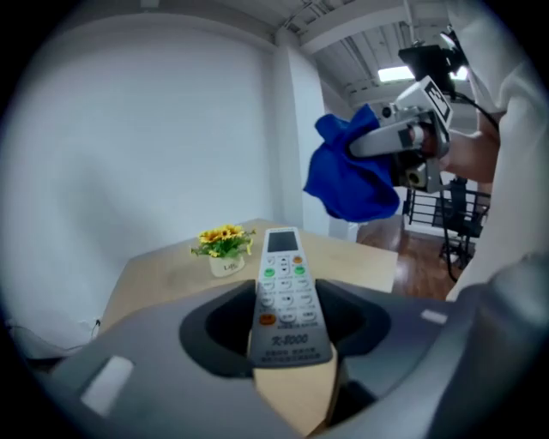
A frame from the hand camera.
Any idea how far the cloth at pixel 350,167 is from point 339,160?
0.6 inches.

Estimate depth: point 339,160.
5.3 inches.

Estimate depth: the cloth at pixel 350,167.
5.2 inches.

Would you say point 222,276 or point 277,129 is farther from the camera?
Point 277,129.

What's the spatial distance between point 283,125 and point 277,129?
3.1 inches.

